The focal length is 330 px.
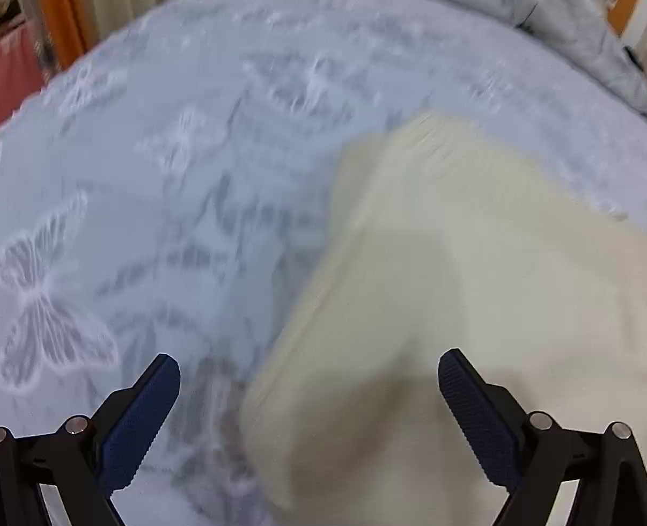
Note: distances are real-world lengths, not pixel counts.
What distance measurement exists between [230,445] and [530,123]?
448 mm

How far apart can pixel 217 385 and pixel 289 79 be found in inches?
10.68

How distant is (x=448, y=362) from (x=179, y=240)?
15.2 centimetres

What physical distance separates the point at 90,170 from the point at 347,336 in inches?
8.51

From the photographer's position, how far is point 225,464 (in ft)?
0.41

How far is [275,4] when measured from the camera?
41.9 centimetres

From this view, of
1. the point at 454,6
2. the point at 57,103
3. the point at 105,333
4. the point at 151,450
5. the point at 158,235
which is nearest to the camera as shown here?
the point at 151,450

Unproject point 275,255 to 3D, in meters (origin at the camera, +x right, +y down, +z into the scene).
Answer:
(-0.027, -0.004, 0.182)

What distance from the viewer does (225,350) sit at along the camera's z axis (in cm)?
15.2

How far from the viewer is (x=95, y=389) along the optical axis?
5.04 inches

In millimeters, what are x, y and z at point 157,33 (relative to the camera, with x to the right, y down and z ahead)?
(-222, -313, 327)

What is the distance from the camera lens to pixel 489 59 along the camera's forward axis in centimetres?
43.9

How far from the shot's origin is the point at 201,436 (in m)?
0.13

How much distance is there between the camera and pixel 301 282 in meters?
0.18

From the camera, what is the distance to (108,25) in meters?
0.83

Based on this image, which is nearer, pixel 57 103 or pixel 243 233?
pixel 243 233

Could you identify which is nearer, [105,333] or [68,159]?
[105,333]

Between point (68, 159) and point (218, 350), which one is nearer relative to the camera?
point (218, 350)

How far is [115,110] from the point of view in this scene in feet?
0.76

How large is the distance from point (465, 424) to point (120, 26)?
155.7 cm

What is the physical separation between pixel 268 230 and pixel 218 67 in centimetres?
21.2

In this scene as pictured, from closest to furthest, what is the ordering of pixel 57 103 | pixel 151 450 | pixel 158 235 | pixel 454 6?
1. pixel 151 450
2. pixel 158 235
3. pixel 57 103
4. pixel 454 6

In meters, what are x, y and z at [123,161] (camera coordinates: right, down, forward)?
(-0.145, -0.074, 0.202)
